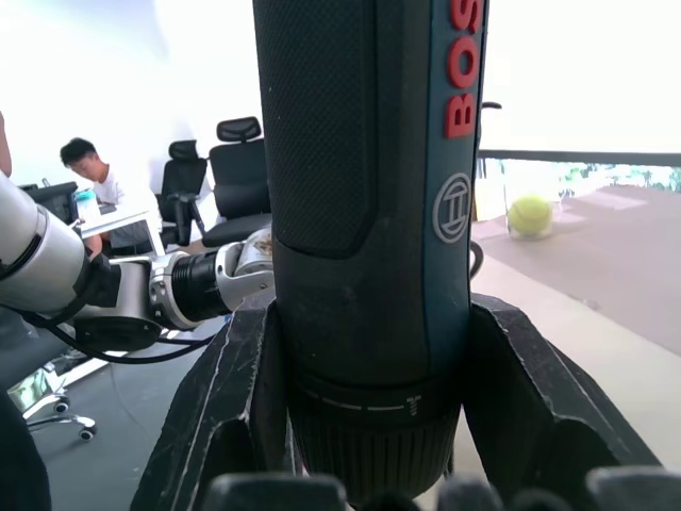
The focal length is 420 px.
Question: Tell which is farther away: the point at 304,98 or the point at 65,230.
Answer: point at 65,230

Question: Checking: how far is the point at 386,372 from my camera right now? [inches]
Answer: 2.8

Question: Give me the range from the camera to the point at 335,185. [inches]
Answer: 2.5

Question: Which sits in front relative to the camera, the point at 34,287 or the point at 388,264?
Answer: point at 388,264

